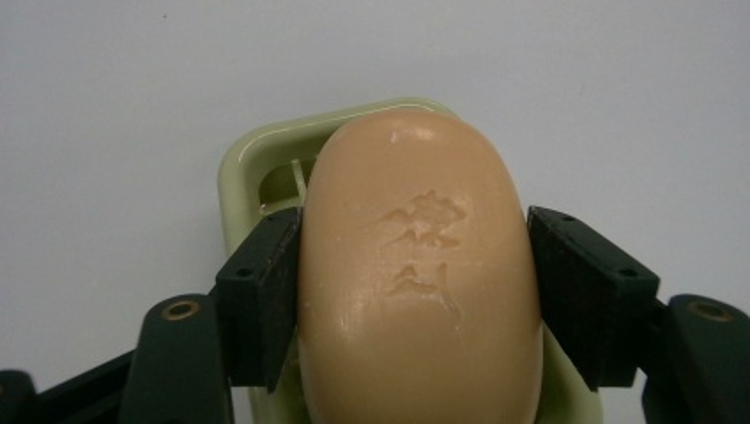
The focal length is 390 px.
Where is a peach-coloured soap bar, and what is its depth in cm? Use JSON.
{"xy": [420, 322], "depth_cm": 7.2}
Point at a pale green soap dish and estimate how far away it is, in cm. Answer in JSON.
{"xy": [269, 159], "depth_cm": 13.0}
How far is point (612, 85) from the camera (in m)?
0.188
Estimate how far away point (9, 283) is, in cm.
13.3
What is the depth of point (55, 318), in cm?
12.9
